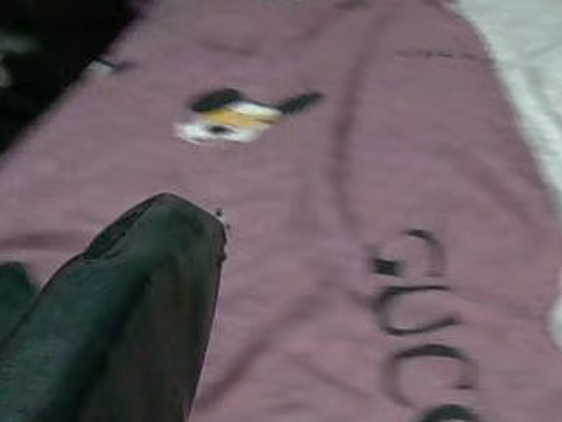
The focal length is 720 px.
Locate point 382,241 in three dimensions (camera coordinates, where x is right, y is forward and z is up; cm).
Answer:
(5.9, 41.3, -1.8)

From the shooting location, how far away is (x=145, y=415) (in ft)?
0.248

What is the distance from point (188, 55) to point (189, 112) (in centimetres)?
18.7

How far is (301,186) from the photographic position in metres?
0.510

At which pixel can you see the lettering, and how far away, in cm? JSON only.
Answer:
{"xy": [428, 403], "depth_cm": 30.1}

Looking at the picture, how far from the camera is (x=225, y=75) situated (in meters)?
0.786

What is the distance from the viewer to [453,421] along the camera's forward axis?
0.288 metres

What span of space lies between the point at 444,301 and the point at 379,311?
1.32 inches

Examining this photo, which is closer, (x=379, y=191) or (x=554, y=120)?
(x=379, y=191)

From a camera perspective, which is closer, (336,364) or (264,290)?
(336,364)

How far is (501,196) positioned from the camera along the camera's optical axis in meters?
0.423

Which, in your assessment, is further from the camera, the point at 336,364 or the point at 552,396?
the point at 336,364

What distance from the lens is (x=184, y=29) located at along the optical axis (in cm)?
96.7

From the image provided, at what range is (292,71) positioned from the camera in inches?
29.80

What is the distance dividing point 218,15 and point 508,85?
1.505ft

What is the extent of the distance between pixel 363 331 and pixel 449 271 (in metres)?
0.060

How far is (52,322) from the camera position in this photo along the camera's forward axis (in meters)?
0.069

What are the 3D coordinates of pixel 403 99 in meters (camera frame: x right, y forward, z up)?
(0.106, 0.616, 0.096)
